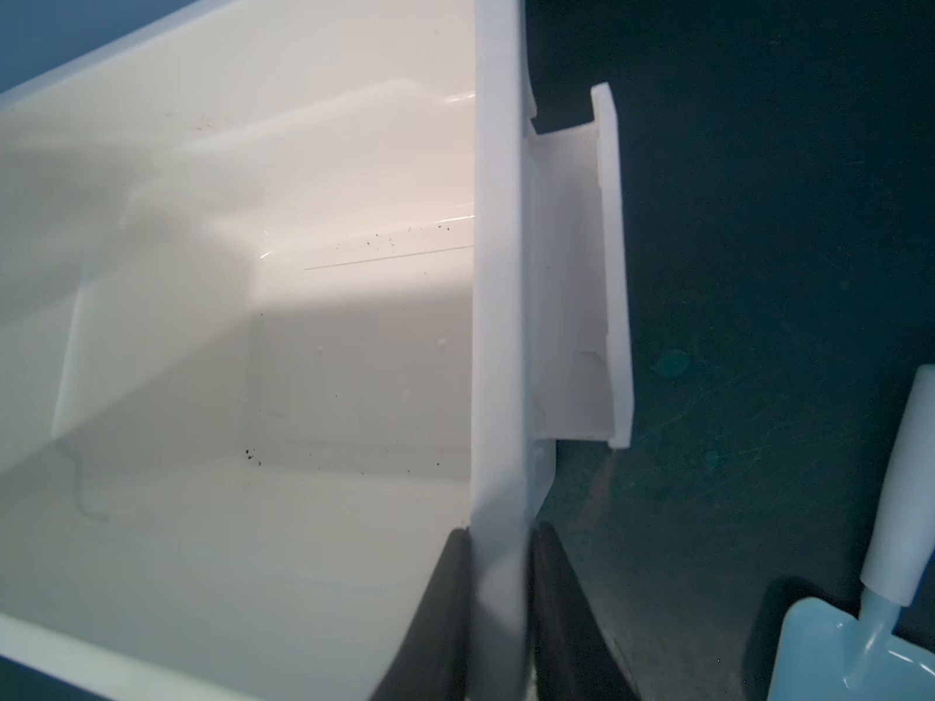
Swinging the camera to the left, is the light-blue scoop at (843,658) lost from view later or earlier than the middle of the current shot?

Earlier

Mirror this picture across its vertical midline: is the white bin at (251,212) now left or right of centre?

Right

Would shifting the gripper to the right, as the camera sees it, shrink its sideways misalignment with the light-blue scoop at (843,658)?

Yes

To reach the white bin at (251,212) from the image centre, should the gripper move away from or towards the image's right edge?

Away from

